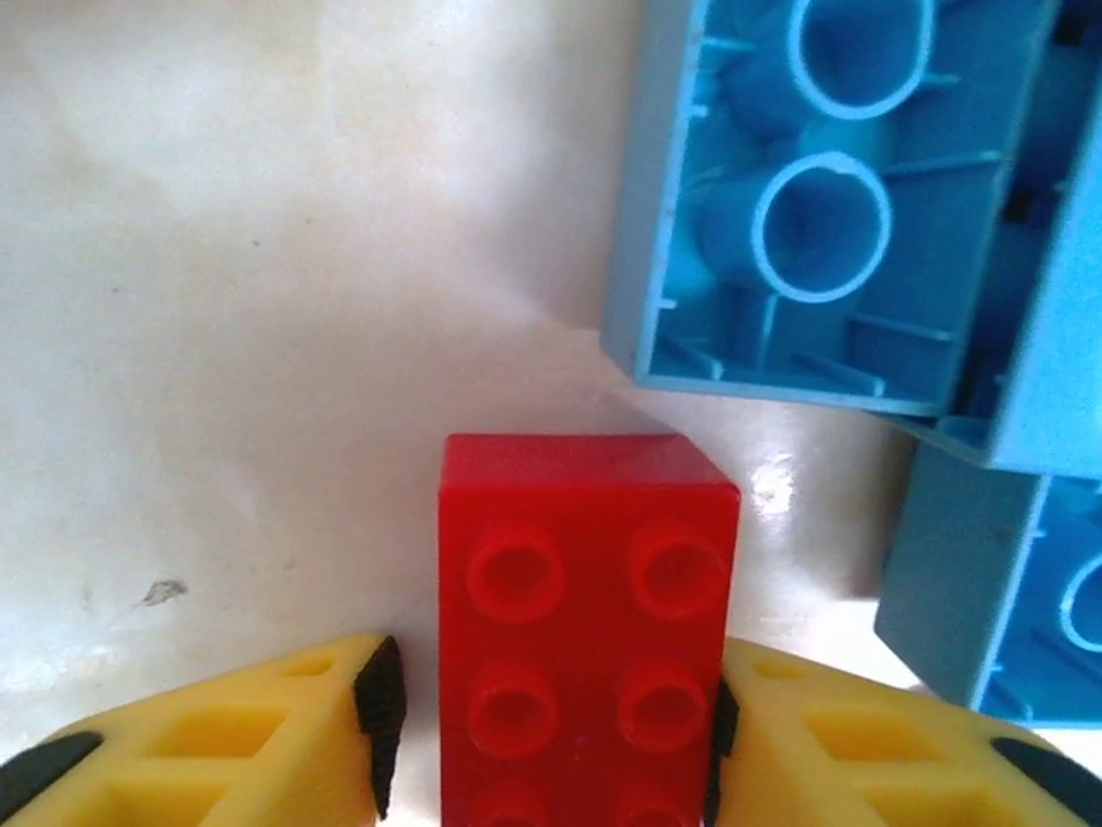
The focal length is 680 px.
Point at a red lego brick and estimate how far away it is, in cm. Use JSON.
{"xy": [588, 547], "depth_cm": 6.9}
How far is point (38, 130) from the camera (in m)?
0.073
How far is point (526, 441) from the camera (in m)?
0.083
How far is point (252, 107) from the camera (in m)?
0.074
